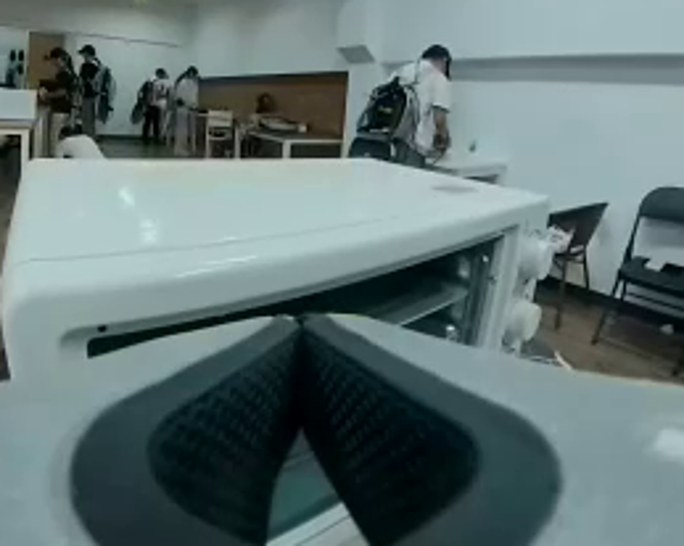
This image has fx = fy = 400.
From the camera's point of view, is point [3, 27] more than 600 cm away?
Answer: No.
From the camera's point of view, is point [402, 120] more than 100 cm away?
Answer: Yes.
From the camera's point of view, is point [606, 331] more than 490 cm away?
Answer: No.
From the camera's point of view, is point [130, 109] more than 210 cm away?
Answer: Yes.
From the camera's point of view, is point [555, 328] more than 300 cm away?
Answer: No.
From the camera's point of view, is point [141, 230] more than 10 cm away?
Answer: Yes.
